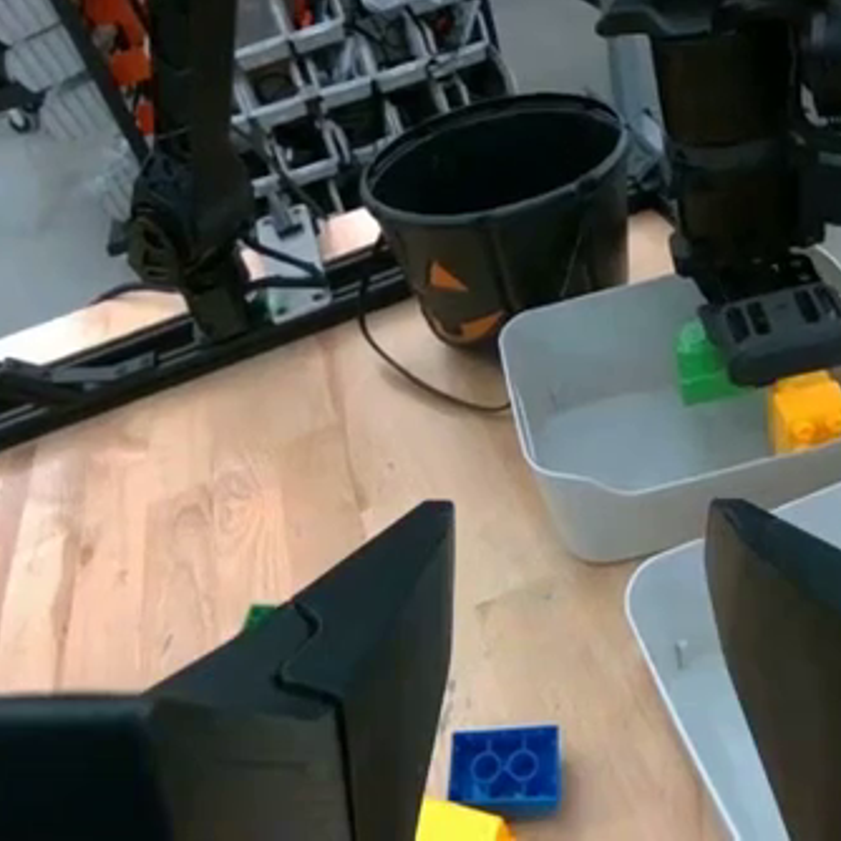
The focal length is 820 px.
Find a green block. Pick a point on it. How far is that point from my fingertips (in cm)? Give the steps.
Where the fingertips would meet: at (578, 531), depth ≈ 10.9 cm
Green block: at (693, 366), depth ≈ 45.8 cm
Forward = object depth - fingertip depth = 45.8 - 10.9 = 34.9 cm
Right of the fingertips ≈ 9.8 cm
Down from the fingertips ≈ -3.3 cm
Total distance = sqrt(forward^2 + right^2 + down^2) = sqrt(34.9^2 + 9.8^2 + (-3.3)^2) = 36.4 cm
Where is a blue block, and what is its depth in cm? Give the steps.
Position in the image: (504, 756)
Edge pixels: (451, 771), (560, 771)
Size in pixels = 560 - 451 = 109 px
True size ≈ 4.7 cm
Depth = focal length * true size / size in pixels = 820 * 4.7 / 109 = 35.4 cm
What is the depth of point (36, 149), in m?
3.66
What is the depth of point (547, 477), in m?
0.40
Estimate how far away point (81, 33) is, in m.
2.22
